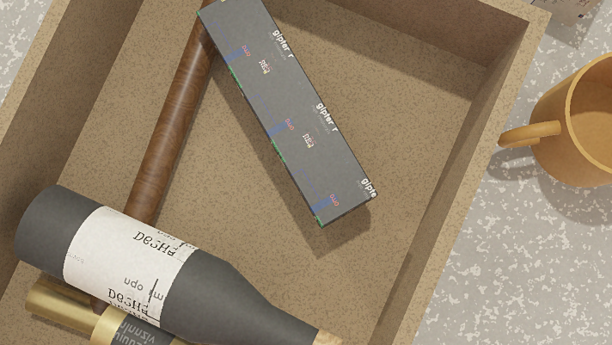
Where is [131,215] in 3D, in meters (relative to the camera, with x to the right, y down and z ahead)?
(-0.134, 0.033, 0.536)

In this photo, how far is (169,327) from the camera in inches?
18.46

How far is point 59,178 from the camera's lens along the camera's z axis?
566mm

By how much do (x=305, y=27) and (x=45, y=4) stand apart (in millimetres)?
218

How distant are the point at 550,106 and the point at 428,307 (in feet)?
0.583

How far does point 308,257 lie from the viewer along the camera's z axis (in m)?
0.555

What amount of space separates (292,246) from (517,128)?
191 millimetres

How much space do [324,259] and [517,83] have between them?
0.202 meters

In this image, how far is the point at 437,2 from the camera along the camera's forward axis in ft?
1.587

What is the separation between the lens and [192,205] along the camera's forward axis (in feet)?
1.841

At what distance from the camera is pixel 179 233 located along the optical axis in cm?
55.9

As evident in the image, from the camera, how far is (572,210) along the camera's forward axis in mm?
558

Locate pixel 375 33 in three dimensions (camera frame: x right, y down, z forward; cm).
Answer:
(5.6, -11.2, 57.3)

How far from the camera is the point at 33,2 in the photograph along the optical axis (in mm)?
584

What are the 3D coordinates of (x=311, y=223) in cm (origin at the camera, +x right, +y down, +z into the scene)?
(0.4, 4.0, 55.8)

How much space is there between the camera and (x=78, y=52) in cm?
50.3
